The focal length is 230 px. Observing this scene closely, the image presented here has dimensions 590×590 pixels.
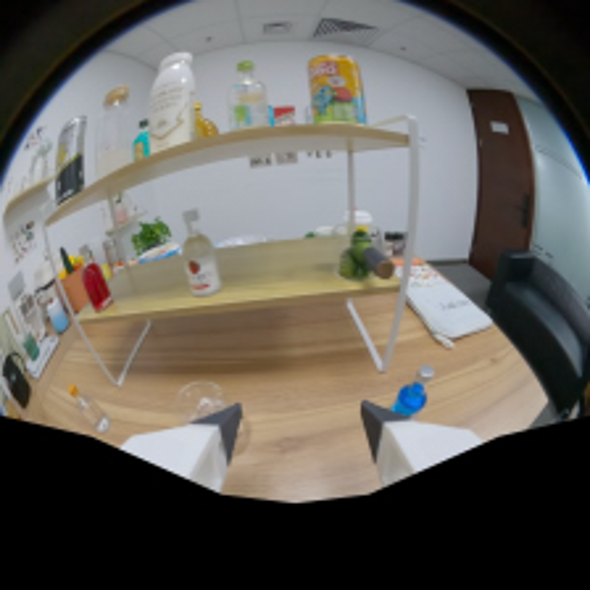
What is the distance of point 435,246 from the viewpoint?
2271mm

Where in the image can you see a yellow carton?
(335, 85)

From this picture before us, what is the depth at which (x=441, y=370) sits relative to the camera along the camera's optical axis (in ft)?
1.042

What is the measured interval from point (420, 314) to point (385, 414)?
397mm

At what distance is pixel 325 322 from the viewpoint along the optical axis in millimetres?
458

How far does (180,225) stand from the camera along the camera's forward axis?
1887mm

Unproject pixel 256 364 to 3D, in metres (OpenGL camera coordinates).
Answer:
(-0.064, -0.114, -0.371)

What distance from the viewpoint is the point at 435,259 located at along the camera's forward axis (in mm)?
2359

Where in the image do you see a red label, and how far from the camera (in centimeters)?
(201,264), 23.3 centimeters

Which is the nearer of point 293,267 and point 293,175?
point 293,267

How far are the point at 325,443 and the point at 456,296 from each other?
0.466m

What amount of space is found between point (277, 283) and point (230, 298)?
2.32 inches

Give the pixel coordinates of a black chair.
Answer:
(546, 330)

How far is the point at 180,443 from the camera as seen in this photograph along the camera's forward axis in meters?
0.069

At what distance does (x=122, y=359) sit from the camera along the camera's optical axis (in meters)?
0.376

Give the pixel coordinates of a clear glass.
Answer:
(198, 396)

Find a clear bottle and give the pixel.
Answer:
[246,96]

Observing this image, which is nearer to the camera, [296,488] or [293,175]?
[296,488]

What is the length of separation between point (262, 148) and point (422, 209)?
2383mm

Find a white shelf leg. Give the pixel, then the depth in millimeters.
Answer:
(370,343), 386 millimeters

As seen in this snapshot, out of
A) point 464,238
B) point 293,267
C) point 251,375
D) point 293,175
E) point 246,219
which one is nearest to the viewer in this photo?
point 293,267

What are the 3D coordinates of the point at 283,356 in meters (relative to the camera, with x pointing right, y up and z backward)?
(-0.020, -0.103, -0.383)

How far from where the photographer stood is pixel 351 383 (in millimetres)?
324
